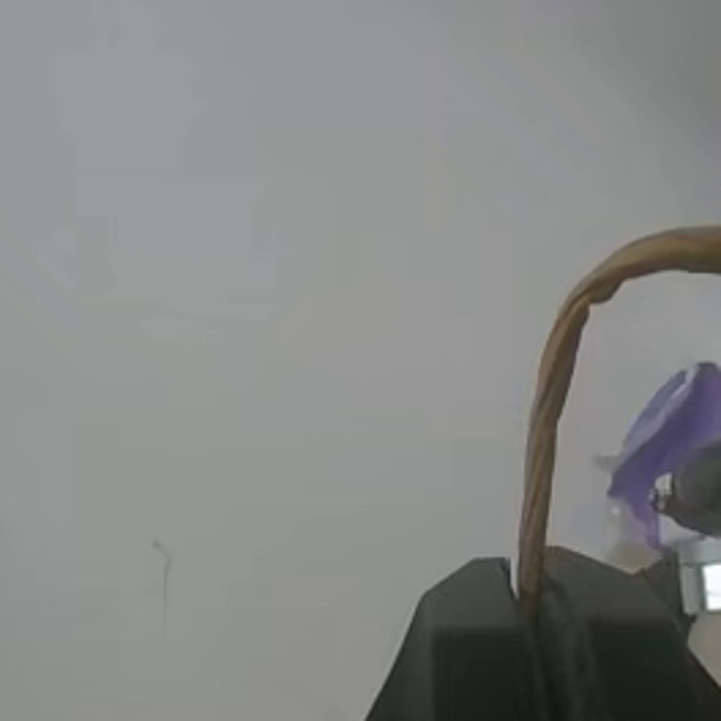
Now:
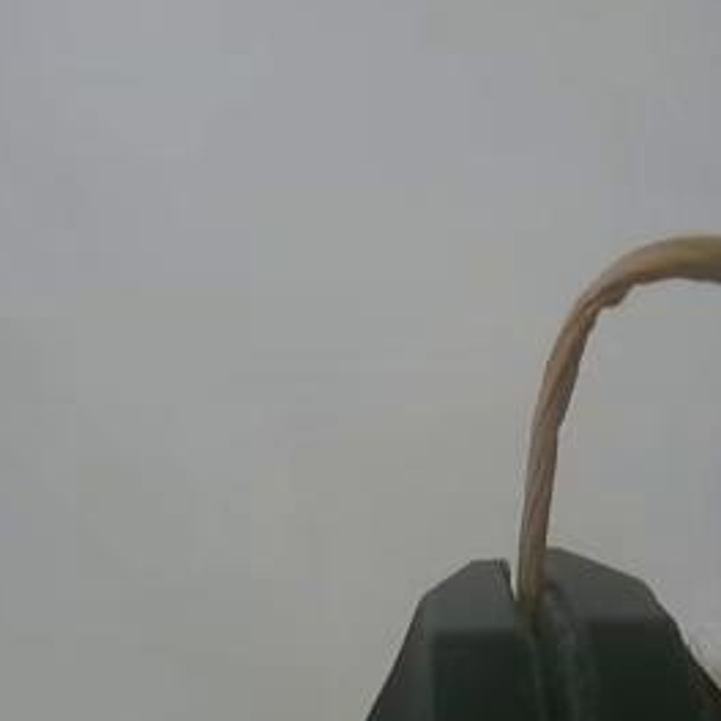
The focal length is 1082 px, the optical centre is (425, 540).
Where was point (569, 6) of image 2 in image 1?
[331, 36]
